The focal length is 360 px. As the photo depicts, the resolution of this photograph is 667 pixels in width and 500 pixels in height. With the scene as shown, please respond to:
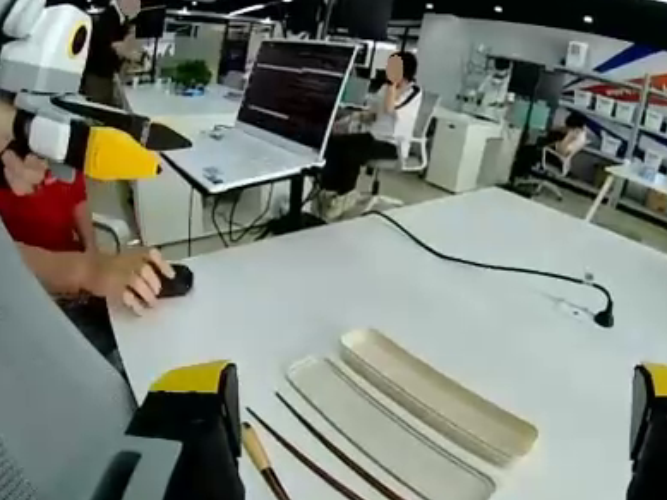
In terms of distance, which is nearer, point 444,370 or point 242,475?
point 242,475

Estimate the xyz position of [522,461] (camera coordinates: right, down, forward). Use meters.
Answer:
(0.166, 0.216, 0.277)

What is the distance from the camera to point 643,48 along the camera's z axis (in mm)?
3214

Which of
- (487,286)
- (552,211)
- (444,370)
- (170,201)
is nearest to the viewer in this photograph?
(444,370)

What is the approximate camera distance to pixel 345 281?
1.873ft

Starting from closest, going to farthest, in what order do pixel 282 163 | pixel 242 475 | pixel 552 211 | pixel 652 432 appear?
pixel 652 432, pixel 242 475, pixel 282 163, pixel 552 211

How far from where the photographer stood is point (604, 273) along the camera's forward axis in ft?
2.109

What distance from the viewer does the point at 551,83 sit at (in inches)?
128.26

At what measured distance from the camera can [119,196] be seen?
2567 millimetres

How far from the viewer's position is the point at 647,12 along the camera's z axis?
9.205ft

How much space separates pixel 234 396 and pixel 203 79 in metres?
3.367

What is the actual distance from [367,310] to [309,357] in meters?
0.126

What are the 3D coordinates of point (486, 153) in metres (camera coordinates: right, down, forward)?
(1.722, -1.107, 3.771)

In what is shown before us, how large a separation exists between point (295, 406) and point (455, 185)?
12.050 feet

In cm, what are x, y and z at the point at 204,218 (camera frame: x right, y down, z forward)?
(-87.9, -19.0, 234.6)

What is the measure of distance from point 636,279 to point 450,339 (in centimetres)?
55.4

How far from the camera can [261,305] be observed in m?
0.494

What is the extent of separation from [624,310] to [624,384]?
229 millimetres

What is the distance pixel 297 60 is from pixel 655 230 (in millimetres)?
4361

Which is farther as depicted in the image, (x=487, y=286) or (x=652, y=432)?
(x=487, y=286)

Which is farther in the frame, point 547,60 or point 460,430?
point 547,60

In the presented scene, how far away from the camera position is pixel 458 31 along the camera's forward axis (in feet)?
16.700

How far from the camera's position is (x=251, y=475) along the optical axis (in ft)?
0.885
